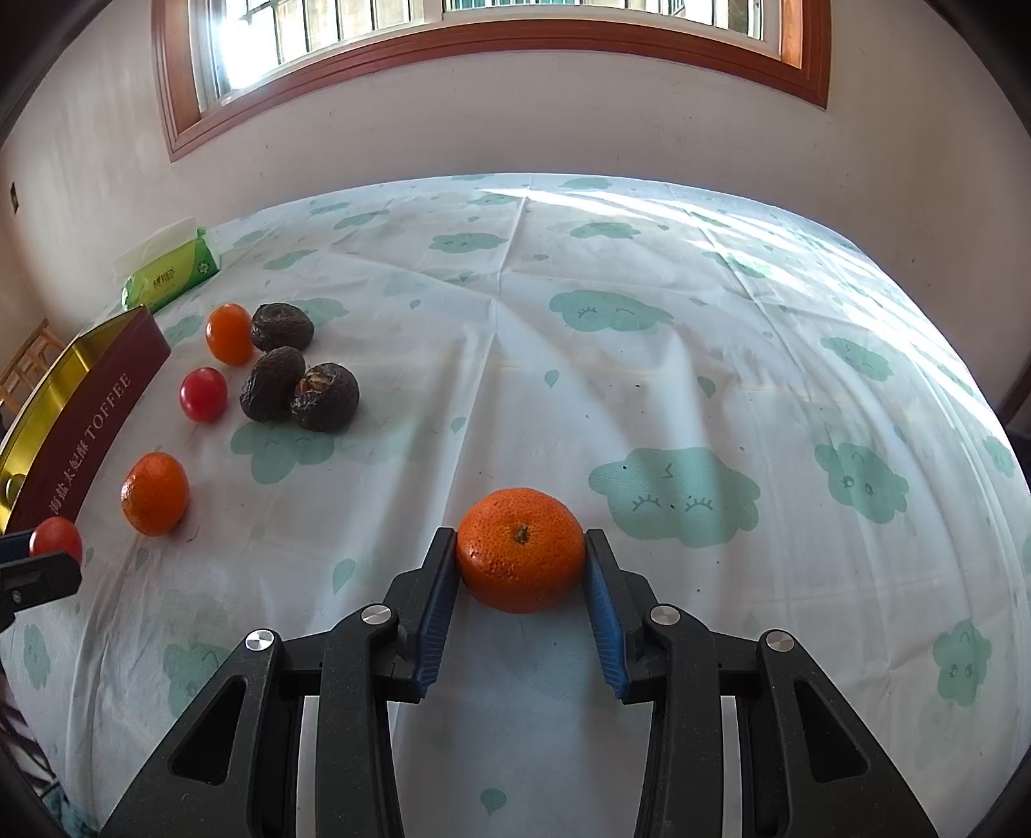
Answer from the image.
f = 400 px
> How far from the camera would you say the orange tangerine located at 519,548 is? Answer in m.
Approx. 0.101 m.
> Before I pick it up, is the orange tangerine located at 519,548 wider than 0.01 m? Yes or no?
Yes.
